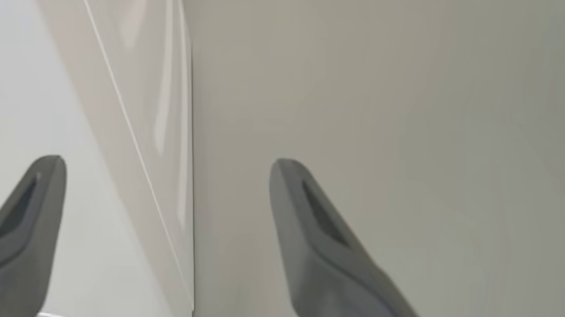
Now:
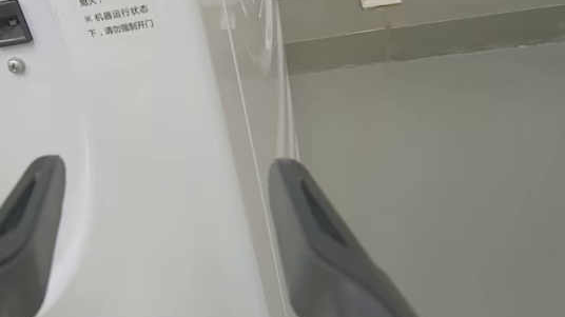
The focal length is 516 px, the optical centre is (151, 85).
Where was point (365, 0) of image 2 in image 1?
out of view
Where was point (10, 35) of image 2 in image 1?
out of view
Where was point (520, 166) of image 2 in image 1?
[407, 17]
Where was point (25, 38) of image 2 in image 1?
out of view
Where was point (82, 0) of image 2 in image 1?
out of view
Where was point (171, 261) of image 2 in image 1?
out of view
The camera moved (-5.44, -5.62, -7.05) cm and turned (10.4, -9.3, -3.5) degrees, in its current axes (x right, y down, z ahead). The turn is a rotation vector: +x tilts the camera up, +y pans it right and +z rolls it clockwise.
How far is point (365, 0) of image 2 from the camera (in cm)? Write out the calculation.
Match in image 1: out of view, so can't triangulate
Depth by eye ≈ 92.7 cm
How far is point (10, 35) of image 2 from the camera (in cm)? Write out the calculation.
Match in image 1: out of view, so can't triangulate
Depth by eye ≈ 23.9 cm
